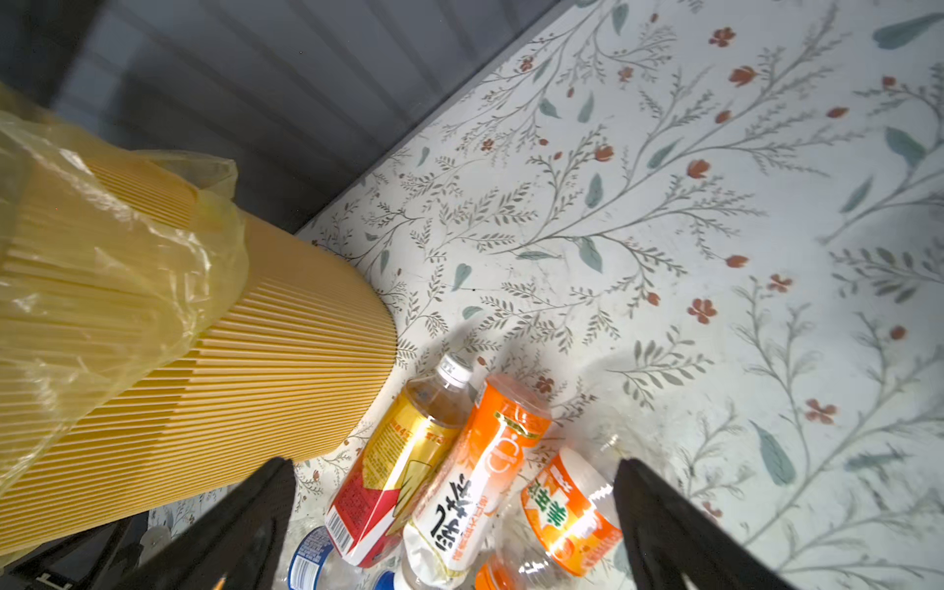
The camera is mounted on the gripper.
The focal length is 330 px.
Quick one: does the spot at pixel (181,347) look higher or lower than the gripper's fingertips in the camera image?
higher
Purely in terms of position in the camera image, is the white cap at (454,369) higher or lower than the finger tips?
higher
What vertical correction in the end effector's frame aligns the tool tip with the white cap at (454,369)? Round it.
10 cm down
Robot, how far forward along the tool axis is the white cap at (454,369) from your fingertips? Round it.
16 cm
